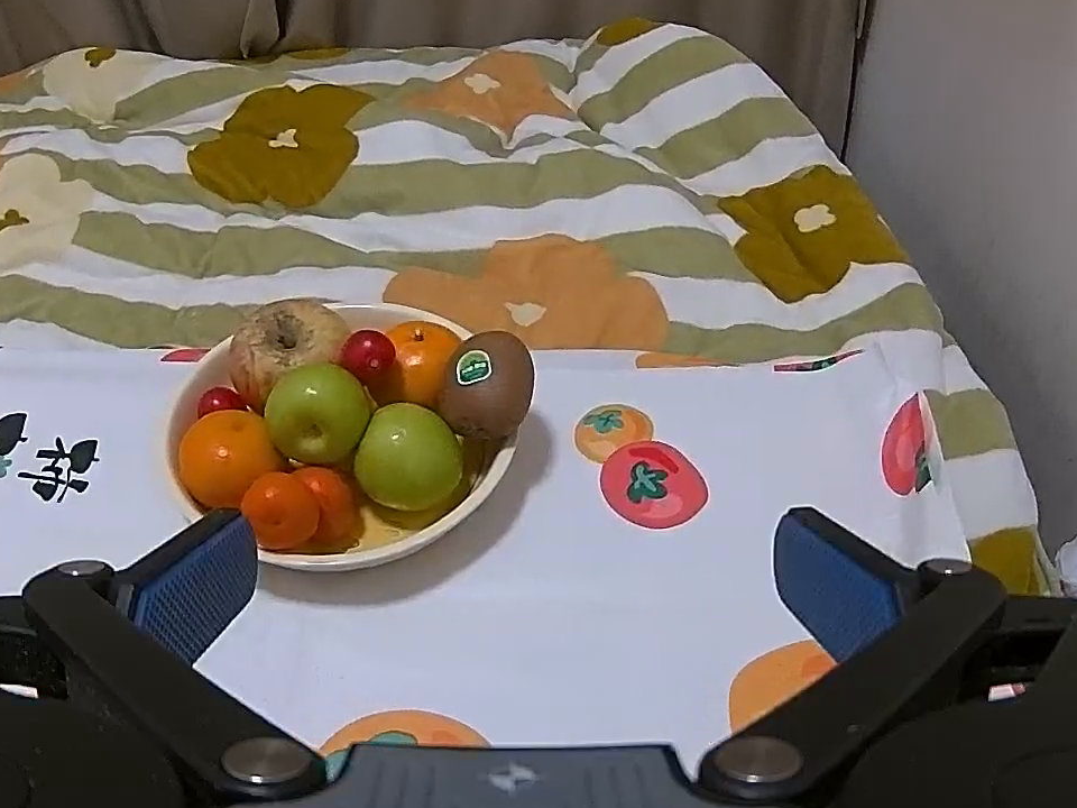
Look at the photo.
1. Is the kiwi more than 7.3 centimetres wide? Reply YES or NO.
NO
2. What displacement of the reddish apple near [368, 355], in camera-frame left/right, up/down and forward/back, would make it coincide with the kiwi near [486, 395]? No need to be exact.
6 centimetres to the right; 2 centimetres down; 2 centimetres back
